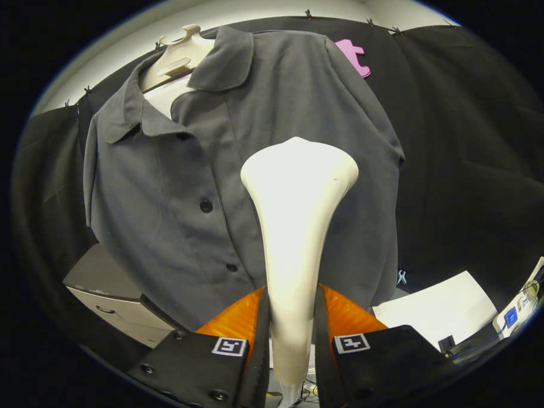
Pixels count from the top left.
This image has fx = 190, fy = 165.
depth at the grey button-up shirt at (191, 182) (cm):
22
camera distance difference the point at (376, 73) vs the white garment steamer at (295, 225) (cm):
55
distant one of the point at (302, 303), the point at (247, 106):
point at (247, 106)
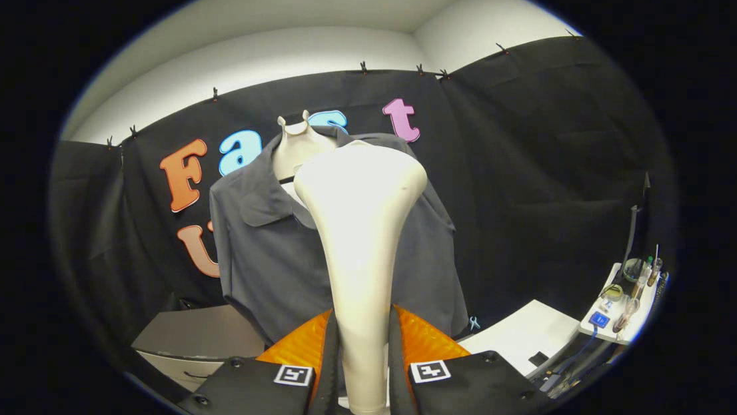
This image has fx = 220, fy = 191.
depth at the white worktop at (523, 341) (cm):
56
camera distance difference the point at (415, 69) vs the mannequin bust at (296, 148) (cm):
88
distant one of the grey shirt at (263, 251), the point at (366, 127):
point at (366, 127)
